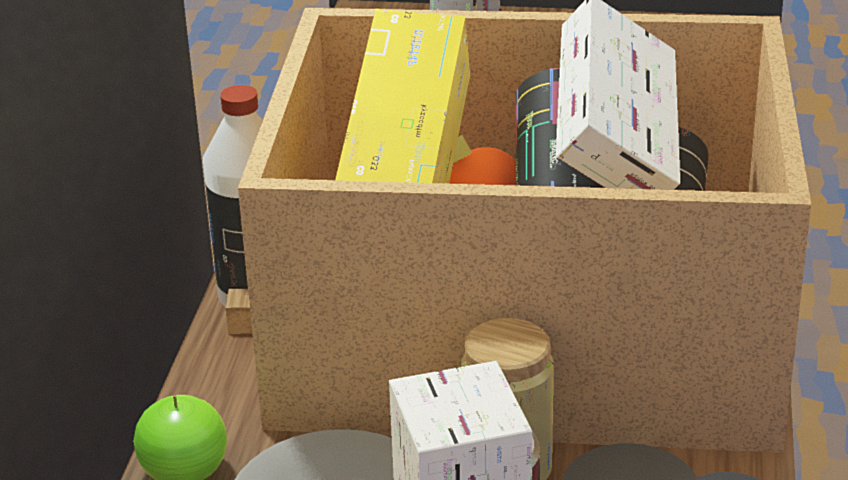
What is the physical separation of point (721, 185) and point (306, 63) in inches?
15.13

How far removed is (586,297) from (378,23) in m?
0.28

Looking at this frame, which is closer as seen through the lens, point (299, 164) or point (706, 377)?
point (706, 377)

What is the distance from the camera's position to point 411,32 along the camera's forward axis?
1.32 meters

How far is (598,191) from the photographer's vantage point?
1194mm

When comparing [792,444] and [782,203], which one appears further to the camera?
[792,444]

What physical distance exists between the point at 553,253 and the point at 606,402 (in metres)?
0.14

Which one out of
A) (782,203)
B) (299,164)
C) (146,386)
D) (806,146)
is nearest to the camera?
(782,203)

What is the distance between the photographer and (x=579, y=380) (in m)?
1.27

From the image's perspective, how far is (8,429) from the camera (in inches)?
61.96

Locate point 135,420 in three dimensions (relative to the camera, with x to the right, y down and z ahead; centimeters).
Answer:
(-33.1, 20.7, 195.7)

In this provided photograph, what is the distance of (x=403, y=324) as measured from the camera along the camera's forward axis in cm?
126.2

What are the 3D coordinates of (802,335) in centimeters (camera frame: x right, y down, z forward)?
(66.9, 16.9, 301.6)

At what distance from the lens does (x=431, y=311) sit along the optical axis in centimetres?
125.3

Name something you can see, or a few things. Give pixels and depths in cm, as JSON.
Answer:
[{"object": "block", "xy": [238, 312], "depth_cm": 142.7}]

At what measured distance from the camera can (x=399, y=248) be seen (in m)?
1.23

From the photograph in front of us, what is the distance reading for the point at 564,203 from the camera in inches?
46.90

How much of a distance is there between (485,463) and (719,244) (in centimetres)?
29.1
